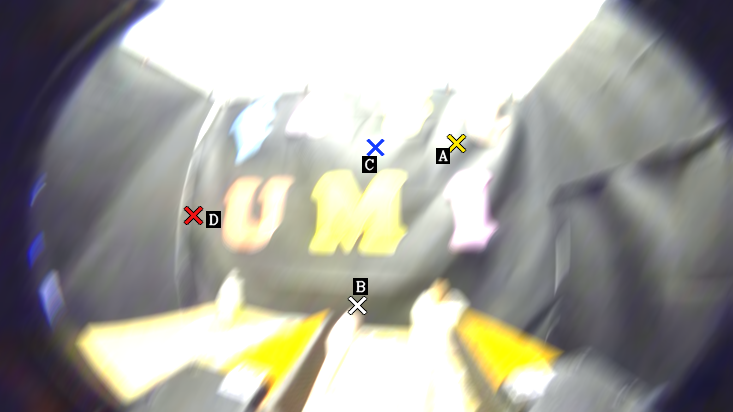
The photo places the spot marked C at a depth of 39.0 inches.
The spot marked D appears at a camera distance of 38.7 inches.
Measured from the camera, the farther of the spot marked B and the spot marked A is the spot marked A.
